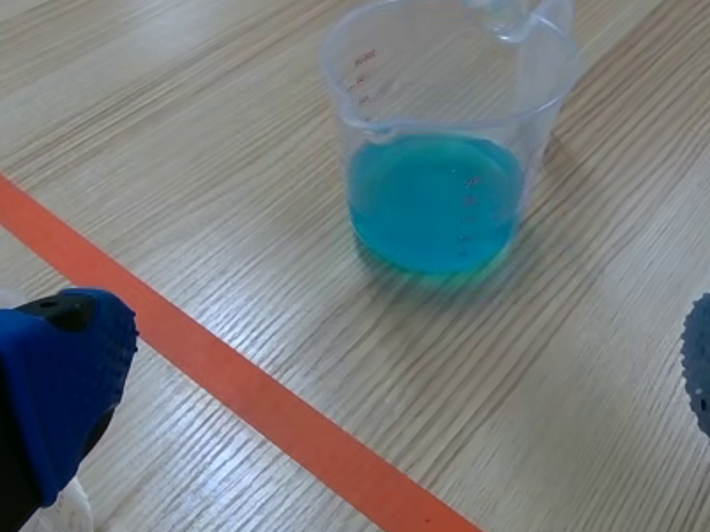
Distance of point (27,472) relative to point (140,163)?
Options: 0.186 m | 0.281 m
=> 0.281 m
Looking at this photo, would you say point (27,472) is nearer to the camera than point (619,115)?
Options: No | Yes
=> Yes
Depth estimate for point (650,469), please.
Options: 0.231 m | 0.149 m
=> 0.231 m
